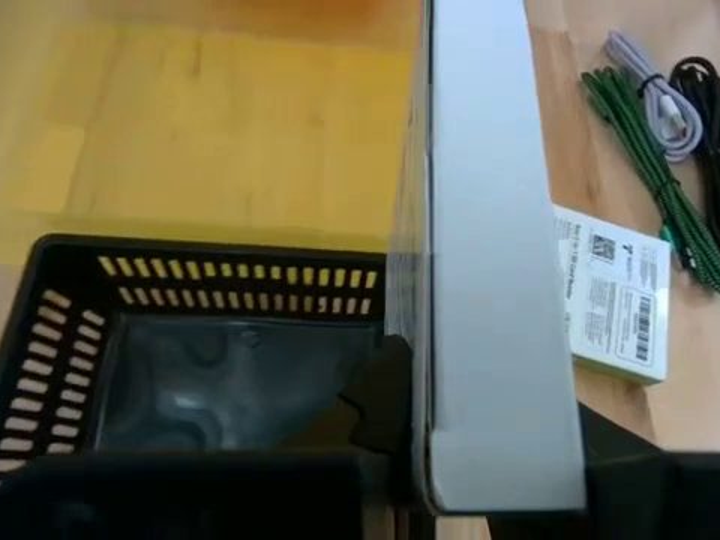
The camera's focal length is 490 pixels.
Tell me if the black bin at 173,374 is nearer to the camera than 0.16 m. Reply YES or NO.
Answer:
NO
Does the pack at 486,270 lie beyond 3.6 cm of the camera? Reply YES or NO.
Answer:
YES
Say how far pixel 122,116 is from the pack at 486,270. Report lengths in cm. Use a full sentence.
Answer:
A straight line from pixel 122,116 to the pack at 486,270 would be 29.0 cm long.
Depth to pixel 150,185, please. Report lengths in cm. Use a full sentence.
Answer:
The range from the camera to pixel 150,185 is 27.2 cm.
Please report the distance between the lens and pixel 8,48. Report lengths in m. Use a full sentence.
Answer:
From the lens, pixel 8,48 is about 0.289 m away.
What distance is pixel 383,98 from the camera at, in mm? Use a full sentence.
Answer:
From the lens, pixel 383,98 is about 312 mm away.
